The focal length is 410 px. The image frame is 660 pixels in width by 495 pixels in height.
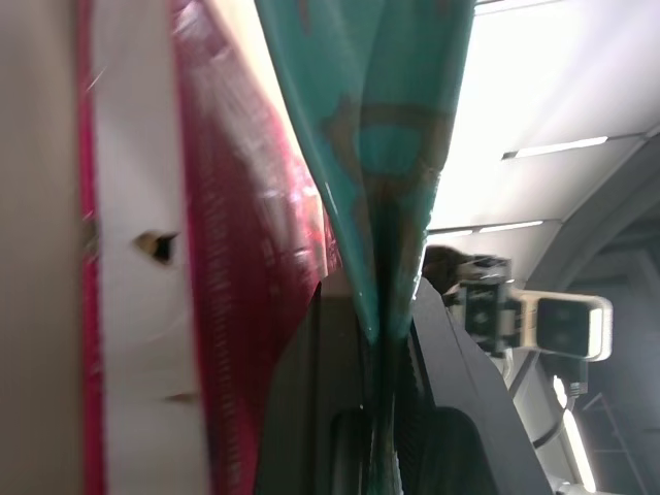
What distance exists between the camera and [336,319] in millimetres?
69

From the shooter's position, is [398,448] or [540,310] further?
[540,310]

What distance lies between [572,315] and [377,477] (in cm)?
24.4

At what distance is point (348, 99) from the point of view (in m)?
0.08

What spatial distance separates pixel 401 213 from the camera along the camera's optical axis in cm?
6.8

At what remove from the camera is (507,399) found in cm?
6.3

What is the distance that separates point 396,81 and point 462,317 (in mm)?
245

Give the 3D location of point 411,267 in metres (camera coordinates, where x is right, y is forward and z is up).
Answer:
(0.013, 0.068, -0.003)

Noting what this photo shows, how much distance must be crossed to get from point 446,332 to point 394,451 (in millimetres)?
24

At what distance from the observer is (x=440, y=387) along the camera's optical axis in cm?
6.2

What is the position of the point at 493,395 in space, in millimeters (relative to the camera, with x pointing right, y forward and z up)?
(25, 62, -23)

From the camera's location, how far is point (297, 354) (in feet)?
0.21

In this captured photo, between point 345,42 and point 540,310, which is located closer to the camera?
point 345,42

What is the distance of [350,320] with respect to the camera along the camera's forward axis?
69mm

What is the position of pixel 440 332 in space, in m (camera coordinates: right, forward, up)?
(0.019, 0.069, -0.014)

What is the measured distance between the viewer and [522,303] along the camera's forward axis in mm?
290

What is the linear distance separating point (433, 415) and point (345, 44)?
0.221ft

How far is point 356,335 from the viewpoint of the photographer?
0.07 metres

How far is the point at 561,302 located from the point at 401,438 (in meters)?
0.25
